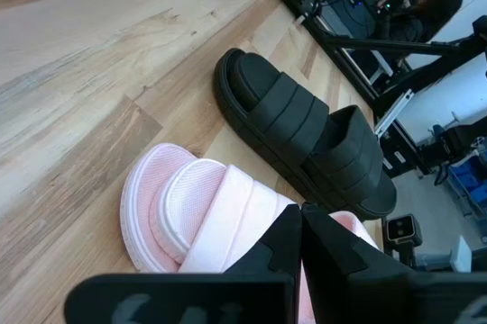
Which fits the blank to make this false, closer to or farther from: 'the pink slide near (x=199, y=211) is ___ the camera than the ribbed strap near (x=289, y=113)'?
(A) farther from
(B) closer to
(A)
Making a collage where they overlap and the real depth order is kept, which of the pink slide near (x=199, y=211) or the ribbed strap near (x=289, y=113) goes in front?
(A) the ribbed strap
(B) the pink slide
(B)
To widen the gap between the ribbed strap near (x=289, y=113) and the pink slide near (x=199, y=211) by nudging only the pink slide near (x=199, y=211), which side of the pink slide near (x=199, y=211) do you touch, right or left, in the camera's view?
(A) left
(B) right
(B)
